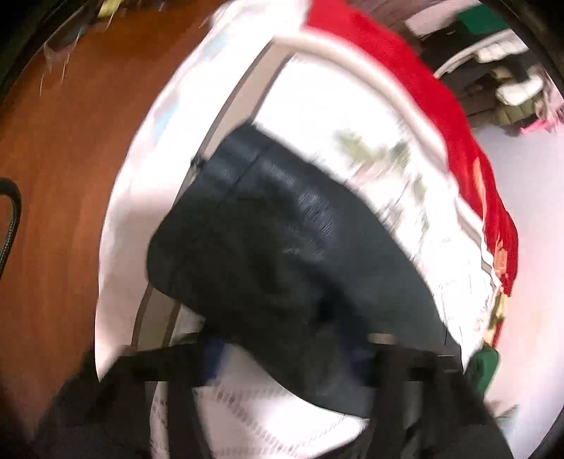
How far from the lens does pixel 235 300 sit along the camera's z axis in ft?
0.287

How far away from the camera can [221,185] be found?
89mm

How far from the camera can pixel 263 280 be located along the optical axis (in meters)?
0.088

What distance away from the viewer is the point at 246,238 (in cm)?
8.9

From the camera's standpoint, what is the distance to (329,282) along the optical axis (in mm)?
94

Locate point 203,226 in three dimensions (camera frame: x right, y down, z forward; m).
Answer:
(-0.034, -0.005, 0.086)

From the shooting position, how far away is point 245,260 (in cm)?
8.8

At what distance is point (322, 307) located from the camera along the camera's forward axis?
9.5 cm

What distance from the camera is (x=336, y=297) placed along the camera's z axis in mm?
94

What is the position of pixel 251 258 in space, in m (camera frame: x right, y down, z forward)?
(-0.014, 0.009, 0.088)

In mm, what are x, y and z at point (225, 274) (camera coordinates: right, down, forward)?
(-24, 15, 86)

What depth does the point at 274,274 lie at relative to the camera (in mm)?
88
